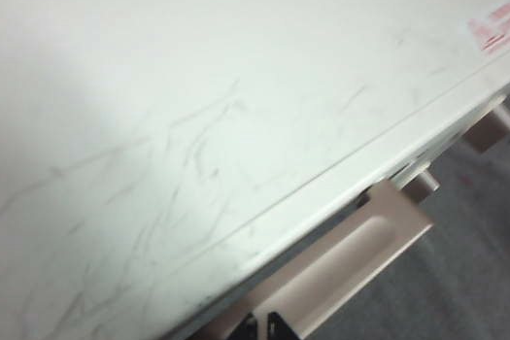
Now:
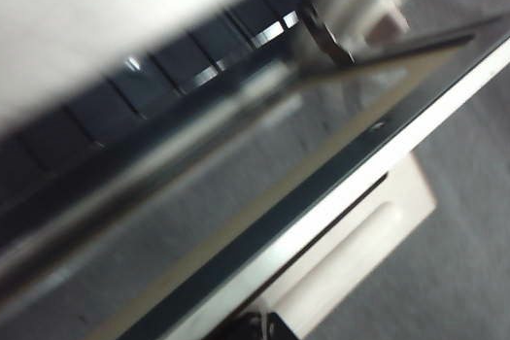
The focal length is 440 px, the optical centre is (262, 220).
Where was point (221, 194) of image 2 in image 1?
hidden
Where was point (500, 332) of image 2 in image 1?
out of view
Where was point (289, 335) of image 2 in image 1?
on the gripper
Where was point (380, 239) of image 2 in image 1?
moved
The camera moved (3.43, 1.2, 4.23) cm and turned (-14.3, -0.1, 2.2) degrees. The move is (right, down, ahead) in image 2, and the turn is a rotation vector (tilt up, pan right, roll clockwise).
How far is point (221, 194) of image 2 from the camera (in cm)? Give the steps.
Same point in image 1: hidden, so can't triangulate
Depth ≈ 30.4 cm
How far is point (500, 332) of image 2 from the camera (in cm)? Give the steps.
Same point in image 1: out of view, so can't triangulate
Depth ≈ 33.4 cm
